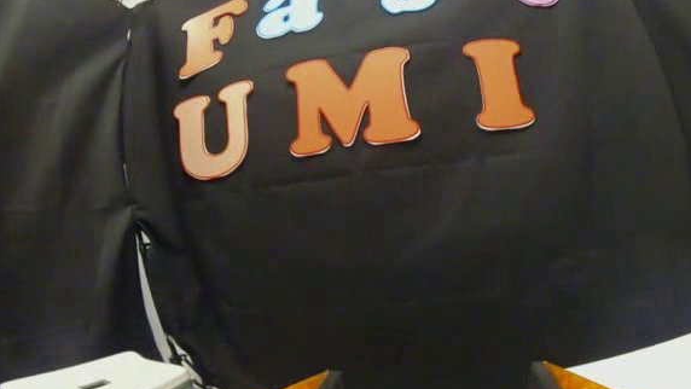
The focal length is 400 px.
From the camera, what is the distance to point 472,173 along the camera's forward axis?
1.079 m

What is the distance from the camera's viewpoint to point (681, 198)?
0.871 meters

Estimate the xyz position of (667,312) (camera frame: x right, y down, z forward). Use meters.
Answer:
(0.964, 0.414, 0.863)

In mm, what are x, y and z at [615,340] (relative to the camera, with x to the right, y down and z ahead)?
(802, 514, 923)

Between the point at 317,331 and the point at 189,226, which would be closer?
the point at 317,331

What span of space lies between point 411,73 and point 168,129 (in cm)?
93.9

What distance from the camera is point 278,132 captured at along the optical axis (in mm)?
1243

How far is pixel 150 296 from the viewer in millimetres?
1362

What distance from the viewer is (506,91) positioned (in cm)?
106.4

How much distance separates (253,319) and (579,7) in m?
1.670

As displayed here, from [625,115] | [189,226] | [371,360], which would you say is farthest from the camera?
[189,226]

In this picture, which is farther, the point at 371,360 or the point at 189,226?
the point at 189,226

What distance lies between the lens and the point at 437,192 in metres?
1.106

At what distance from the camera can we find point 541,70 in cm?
104.7

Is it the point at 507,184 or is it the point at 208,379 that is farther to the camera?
the point at 208,379

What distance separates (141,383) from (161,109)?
48.84 inches

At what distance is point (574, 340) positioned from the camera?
971 millimetres

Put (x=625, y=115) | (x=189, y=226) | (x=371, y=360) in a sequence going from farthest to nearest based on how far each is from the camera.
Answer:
(x=189, y=226) → (x=371, y=360) → (x=625, y=115)

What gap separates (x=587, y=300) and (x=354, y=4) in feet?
4.439

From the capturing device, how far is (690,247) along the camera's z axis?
2.787ft

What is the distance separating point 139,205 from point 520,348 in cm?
146.4

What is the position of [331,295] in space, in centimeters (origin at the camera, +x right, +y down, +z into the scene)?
(-5.2, 35.6, 119.9)

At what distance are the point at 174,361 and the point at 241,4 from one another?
5.291 feet
